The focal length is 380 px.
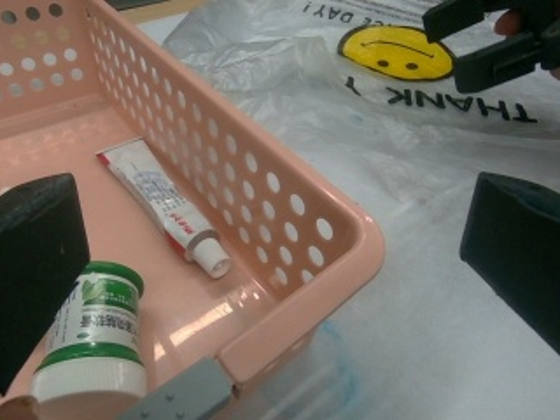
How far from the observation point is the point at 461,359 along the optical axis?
0.184 m

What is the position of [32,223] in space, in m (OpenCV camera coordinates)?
(-0.044, 0.002, 0.065)

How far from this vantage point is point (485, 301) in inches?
8.15

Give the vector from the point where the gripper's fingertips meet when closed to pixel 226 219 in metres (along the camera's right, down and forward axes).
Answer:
(-0.027, 0.010, 0.095)

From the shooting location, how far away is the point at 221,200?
0.199 metres

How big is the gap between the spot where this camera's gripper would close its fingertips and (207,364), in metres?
0.048

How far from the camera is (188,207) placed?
21.0cm

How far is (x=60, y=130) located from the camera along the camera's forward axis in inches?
10.60

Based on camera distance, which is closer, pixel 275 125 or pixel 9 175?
pixel 9 175

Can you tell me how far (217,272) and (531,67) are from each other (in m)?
0.214

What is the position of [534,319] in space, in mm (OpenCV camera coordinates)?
(46, 20, 71)

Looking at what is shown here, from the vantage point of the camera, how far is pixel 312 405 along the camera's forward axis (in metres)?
0.164

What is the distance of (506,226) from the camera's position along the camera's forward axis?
0.073 m

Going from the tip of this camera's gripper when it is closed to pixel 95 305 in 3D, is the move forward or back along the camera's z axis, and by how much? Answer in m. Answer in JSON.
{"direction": "forward", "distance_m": 0.037}

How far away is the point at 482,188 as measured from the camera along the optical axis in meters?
0.078

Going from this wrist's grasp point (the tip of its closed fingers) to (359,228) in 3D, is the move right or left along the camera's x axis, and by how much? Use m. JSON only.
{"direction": "right", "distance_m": 0.028}

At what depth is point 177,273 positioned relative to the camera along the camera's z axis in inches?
7.79

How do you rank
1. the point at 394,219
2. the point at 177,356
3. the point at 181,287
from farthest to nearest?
1. the point at 394,219
2. the point at 181,287
3. the point at 177,356

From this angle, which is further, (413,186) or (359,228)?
(413,186)

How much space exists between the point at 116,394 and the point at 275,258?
0.085m

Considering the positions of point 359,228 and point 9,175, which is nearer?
point 359,228

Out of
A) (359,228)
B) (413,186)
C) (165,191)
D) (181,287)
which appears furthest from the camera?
(413,186)

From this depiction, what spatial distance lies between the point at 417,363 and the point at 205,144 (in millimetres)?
146

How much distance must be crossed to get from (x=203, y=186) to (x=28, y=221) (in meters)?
0.148

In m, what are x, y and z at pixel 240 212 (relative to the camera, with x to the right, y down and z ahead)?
(-0.020, 0.001, 0.188)

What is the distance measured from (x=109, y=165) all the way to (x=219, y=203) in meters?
0.089
